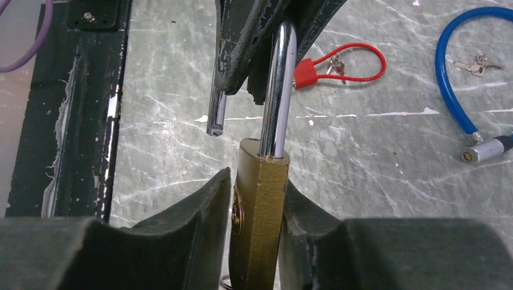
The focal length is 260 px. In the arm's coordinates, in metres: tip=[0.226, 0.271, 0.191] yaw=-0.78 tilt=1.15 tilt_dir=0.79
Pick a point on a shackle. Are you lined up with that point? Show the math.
Shackle: pixel (279, 90)
Going straight down, the gripper lands at: (251, 176)
Error right in the picture ≈ 0.011 m
Error up in the picture ≈ 0.014 m
Picture right, in the arm's axes = (cos(yaw), sin(yaw)) = (cos(-0.78), sin(-0.78)) = (0.711, -0.703)
Picture up, in the arm's axes = (-sin(yaw), cos(yaw)) = (0.703, 0.711)
Move = error right · picture right + error up · picture up = 0.011 · (0.711, -0.703) + 0.014 · (0.703, 0.711) = (0.018, 0.002) m
Target = tip + move = (0.226, 0.271) + (0.018, 0.002) = (0.244, 0.273) m
Length of the move = √(0.018² + 0.002²) = 0.018 m
Lined up (within 0.02 m)? 0.018 < 0.02, so yes
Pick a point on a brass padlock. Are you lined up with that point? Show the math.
Brass padlock: pixel (260, 212)
Going straight down, the gripper lands at: (251, 176)
Error right in the picture ≈ 0.006 m
Error up in the picture ≈ -0.021 m
Picture right, in the arm's axes = (cos(yaw), sin(yaw)) = (cos(-0.78), sin(-0.78)) = (0.711, -0.703)
Picture up, in the arm's axes = (-sin(yaw), cos(yaw)) = (0.703, 0.711)
Move = error right · picture right + error up · picture up = 0.006 · (0.711, -0.703) + (-0.021) · (0.703, 0.711) = (-0.010, -0.019) m
Target = tip + move = (0.226, 0.271) + (-0.010, -0.019) = (0.216, 0.252) m
Length of the move = √((-0.010)² + (-0.019)²) = 0.021 m
Lined up (within 0.02 m)? 0.021 ≥ 0.02, so no
